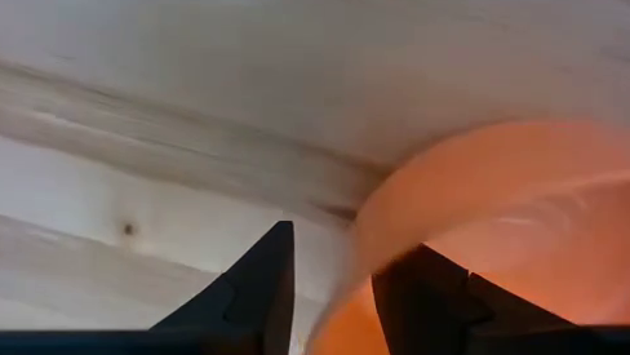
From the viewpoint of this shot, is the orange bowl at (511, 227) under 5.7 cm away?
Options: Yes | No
No
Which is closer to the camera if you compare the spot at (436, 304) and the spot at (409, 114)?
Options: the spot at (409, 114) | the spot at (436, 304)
the spot at (436, 304)
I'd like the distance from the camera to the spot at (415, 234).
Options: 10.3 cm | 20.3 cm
10.3 cm
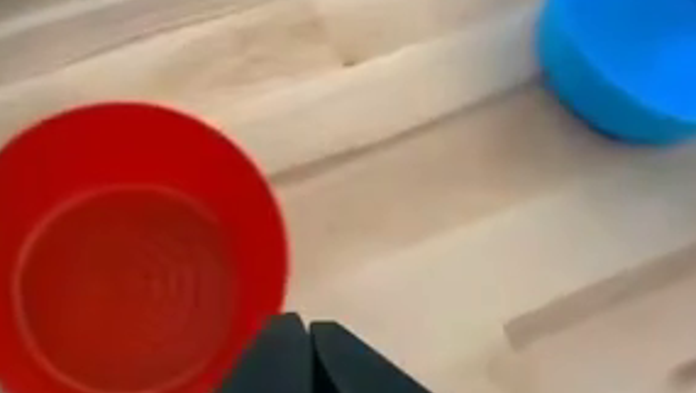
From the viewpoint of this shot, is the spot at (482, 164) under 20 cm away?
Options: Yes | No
No
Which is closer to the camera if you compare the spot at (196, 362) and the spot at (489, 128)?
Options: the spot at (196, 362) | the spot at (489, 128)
the spot at (196, 362)
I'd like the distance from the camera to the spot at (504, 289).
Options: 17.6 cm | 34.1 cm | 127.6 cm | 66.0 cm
34.1 cm
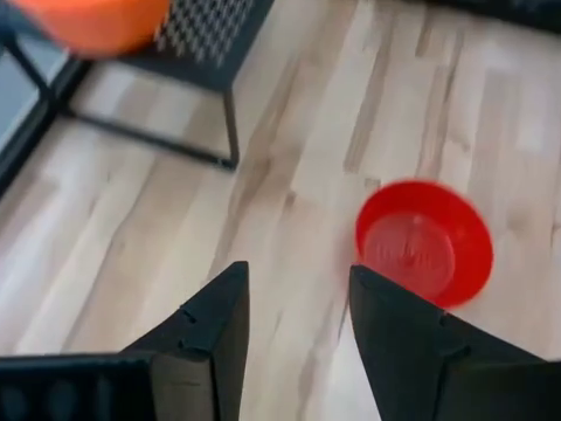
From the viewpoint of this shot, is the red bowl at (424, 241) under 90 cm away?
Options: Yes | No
Yes
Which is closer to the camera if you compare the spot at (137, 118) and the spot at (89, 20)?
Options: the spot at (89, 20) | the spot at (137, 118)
the spot at (89, 20)
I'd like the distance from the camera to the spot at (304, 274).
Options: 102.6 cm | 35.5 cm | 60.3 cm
35.5 cm
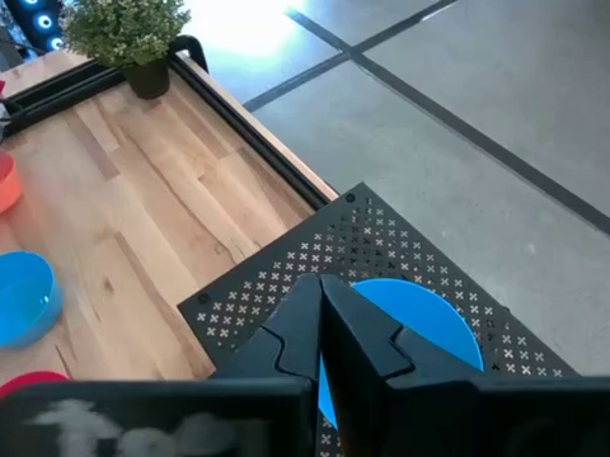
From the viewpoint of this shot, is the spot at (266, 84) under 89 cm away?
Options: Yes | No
No
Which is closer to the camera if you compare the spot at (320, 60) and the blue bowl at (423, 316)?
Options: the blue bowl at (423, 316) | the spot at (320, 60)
the blue bowl at (423, 316)
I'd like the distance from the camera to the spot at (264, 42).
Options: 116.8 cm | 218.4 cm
218.4 cm
